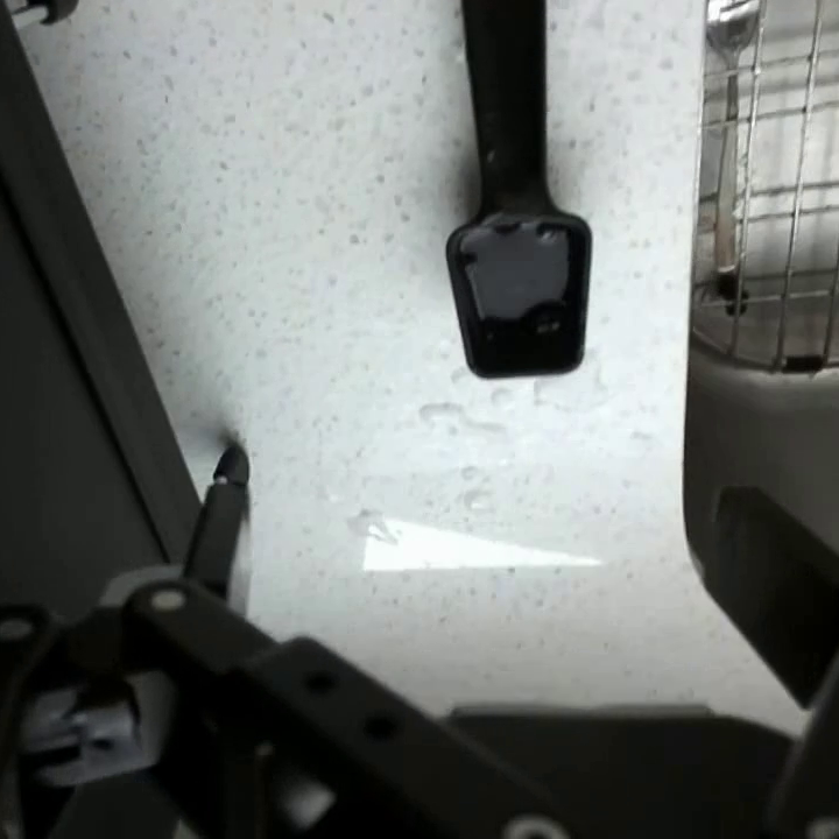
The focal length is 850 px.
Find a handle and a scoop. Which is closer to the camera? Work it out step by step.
Handle: pixel (520, 50), depth ≈ 23.5 cm
Scoop: pixel (520, 252), depth ≈ 26.6 cm
Comparison: 23.5 < 26.6
Answer: handle
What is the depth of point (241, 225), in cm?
30.0
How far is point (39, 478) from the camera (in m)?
0.211
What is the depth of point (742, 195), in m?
0.486
